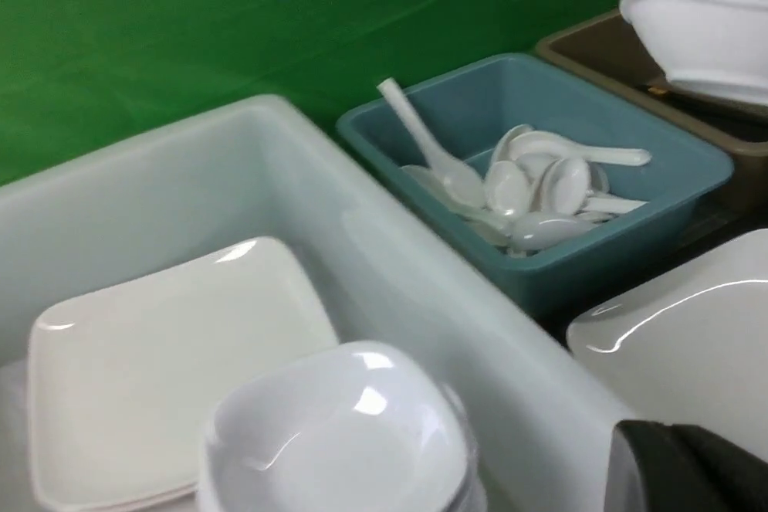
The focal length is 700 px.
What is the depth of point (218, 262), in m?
0.647
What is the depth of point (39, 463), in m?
0.513
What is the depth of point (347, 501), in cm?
33.5
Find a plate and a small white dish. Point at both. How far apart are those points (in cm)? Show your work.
Plate: at (742, 348), depth: about 51.5 cm
Small white dish: at (336, 450), depth: about 35.9 cm
Offset in the image plane: about 28.6 cm
Depth offset = 51.5 - 35.9 = 15.6 cm
Straight-line distance = sqrt(offset in the image plane^2 + depth offset^2) = sqrt(28.6^2 + 15.6^2) = 32.6 cm
